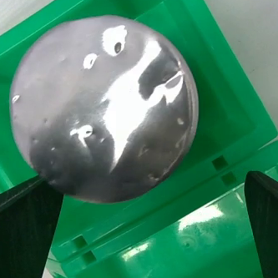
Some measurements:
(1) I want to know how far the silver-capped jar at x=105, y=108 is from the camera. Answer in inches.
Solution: 3.6 inches
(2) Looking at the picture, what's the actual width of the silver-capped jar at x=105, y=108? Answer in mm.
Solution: 56 millimeters
